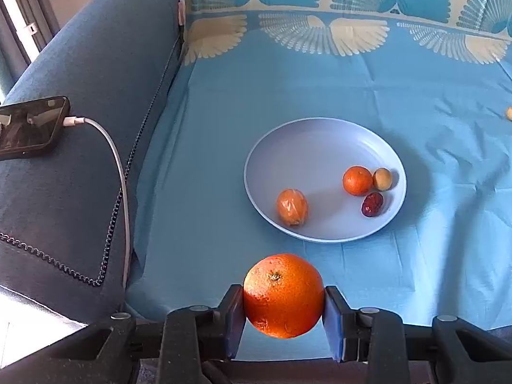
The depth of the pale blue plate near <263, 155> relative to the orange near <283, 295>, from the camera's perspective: farther.
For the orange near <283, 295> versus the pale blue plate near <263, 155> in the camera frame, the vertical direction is down.
